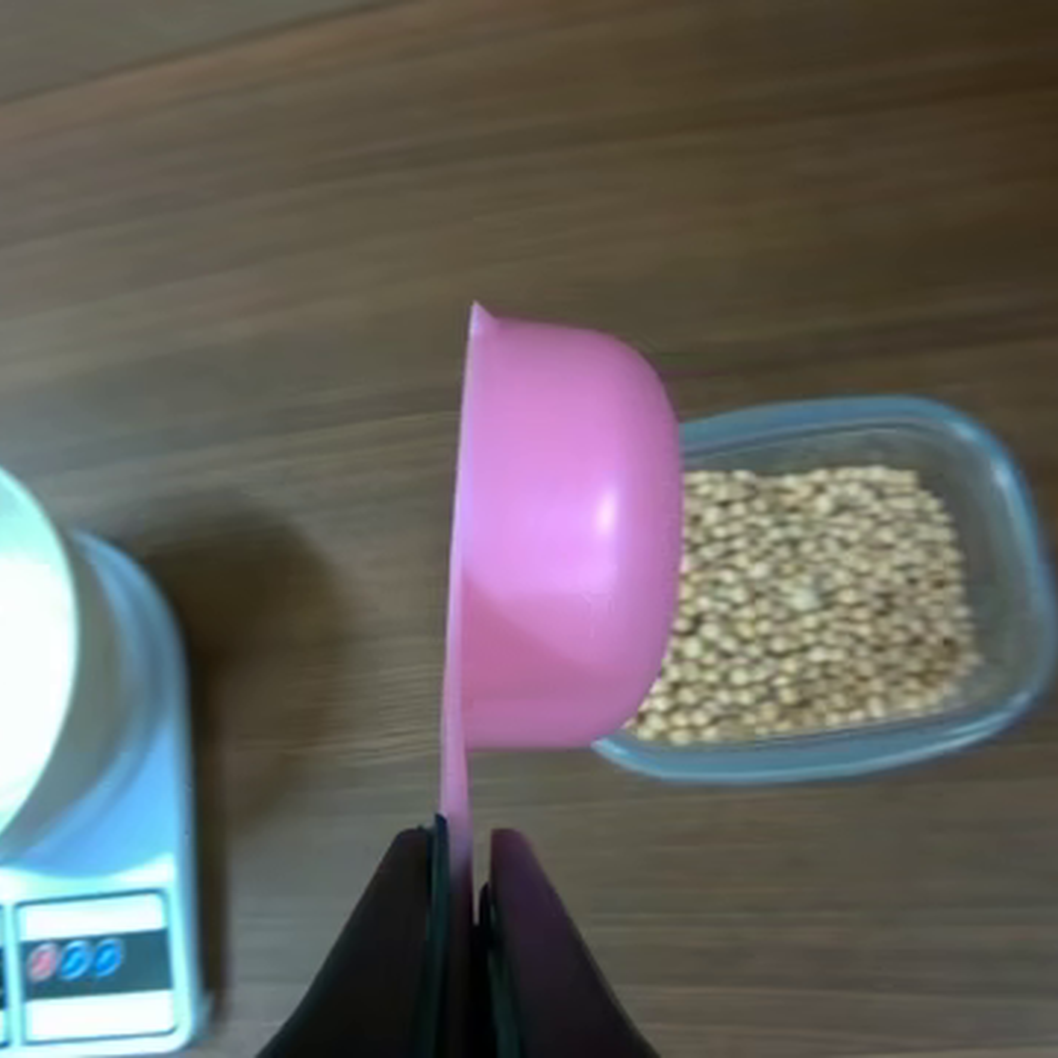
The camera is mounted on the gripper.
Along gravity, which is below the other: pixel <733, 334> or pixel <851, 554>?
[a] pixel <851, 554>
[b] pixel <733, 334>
b
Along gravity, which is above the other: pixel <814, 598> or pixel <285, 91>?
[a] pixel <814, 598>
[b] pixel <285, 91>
a
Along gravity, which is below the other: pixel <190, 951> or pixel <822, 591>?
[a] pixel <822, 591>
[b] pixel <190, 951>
b
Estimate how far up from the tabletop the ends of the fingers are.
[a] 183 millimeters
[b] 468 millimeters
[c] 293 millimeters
c
